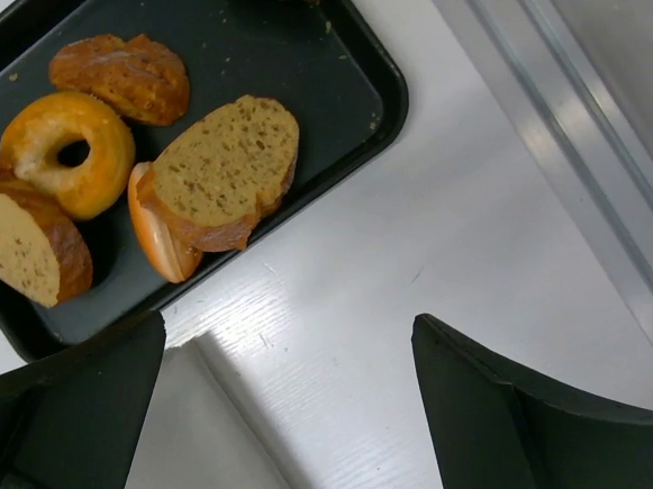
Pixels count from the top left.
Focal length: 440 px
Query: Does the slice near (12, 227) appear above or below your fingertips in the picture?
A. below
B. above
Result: B
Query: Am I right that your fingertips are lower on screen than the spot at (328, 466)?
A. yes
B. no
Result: B
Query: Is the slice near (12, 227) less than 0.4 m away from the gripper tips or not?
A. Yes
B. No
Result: A
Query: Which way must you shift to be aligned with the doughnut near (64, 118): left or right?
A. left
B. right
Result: A
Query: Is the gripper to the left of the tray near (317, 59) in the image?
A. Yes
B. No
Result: A
